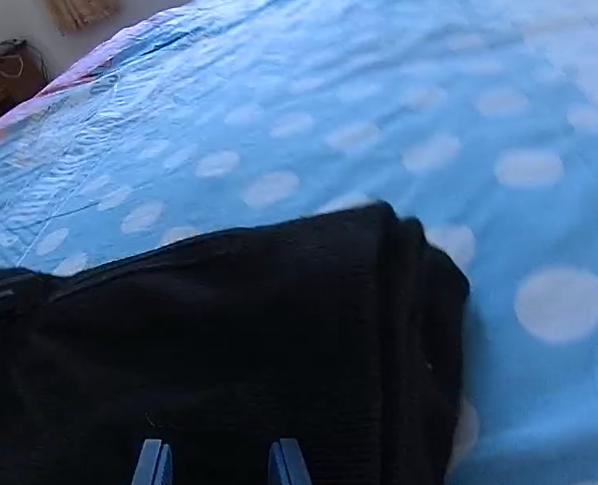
Q: Estimate the camera's range to the spot at (280, 378).
(A) 50.3 cm
(B) 24.8 cm
(C) 12.2 cm
A: (C)
Q: Estimate the camera's range to the spot at (102, 164).
(A) 40.9 cm
(B) 21.2 cm
A: (A)
Q: Estimate the camera's range to the spot at (294, 26).
(A) 27.7 cm
(B) 56.4 cm
(C) 114.8 cm
A: (B)
Q: Estimate the camera's range to the spot at (571, 408).
(A) 48.9 cm
(B) 22.8 cm
(C) 10.6 cm
A: (C)
Q: Estimate the camera's range to the spot at (7, 88).
(A) 216.6 cm
(B) 317.3 cm
A: (A)
Q: Estimate the camera's range to the spot at (139, 9).
(A) 223.0 cm
(B) 424.7 cm
A: (A)
